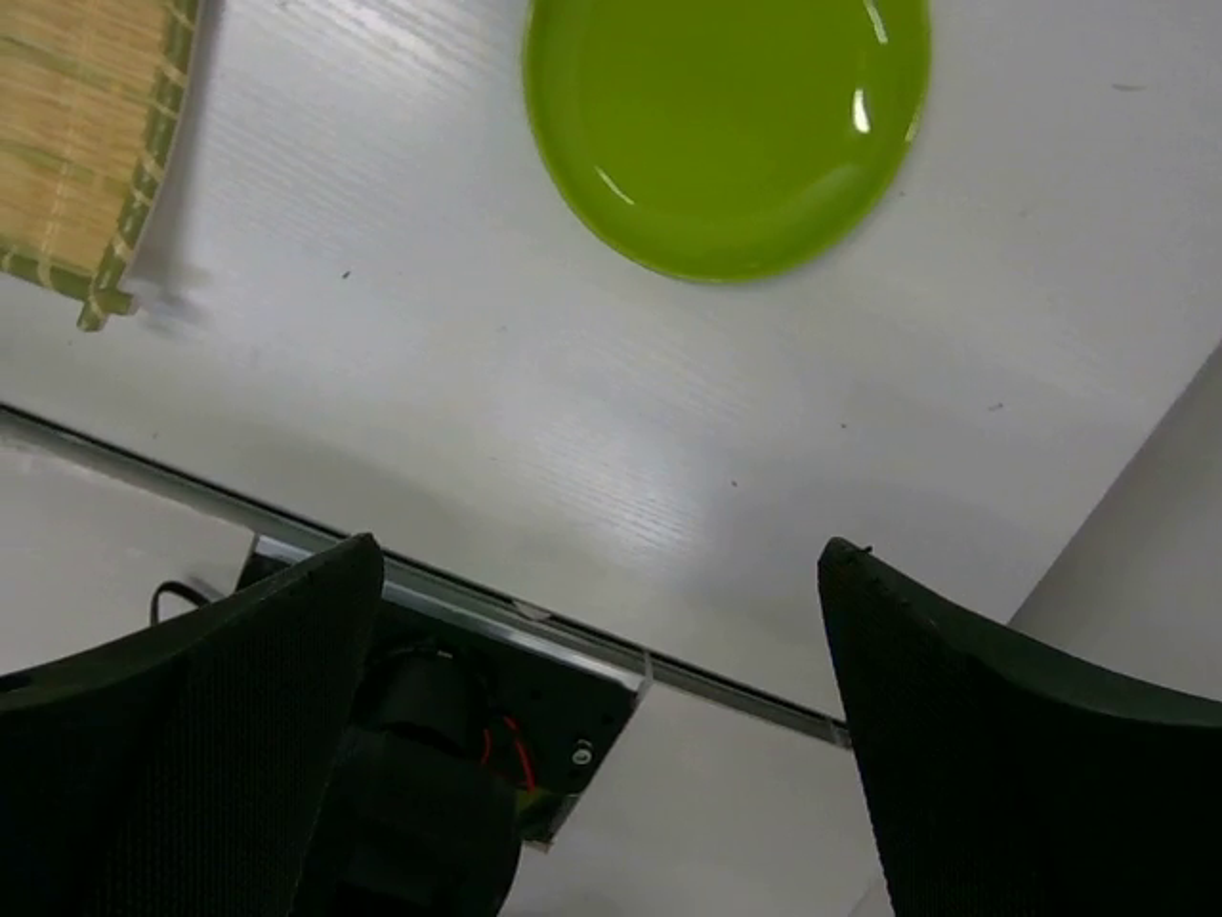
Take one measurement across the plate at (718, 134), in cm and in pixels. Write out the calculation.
Real size ≈ 14.4 cm
Edge pixels: (537, 140), (911, 140)
Apparent size = 911 − 537 = 374 px
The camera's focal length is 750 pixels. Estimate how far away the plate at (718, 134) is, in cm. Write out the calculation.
Distance from the camera = focal length × real size / apparent size = 750 × 14.4 / 374 = 28.9 cm
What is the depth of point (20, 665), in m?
0.360
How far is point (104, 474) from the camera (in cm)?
32.4
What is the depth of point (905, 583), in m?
0.116
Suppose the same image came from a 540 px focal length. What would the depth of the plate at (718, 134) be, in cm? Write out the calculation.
Distance from the camera = focal length × real size / apparent size = 540 × 14.4 / 374 = 20.8 cm
